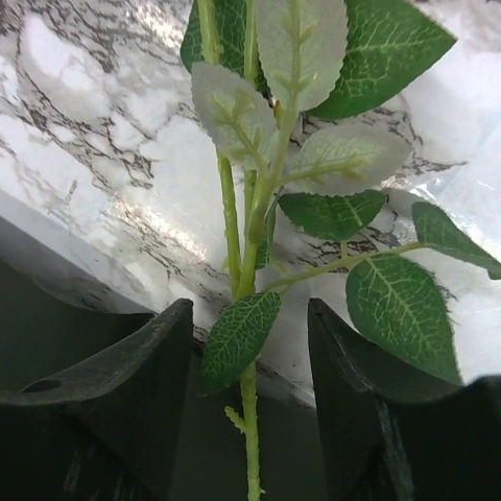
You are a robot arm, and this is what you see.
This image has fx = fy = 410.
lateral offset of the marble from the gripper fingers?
67 mm left
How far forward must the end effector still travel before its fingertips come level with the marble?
49 mm
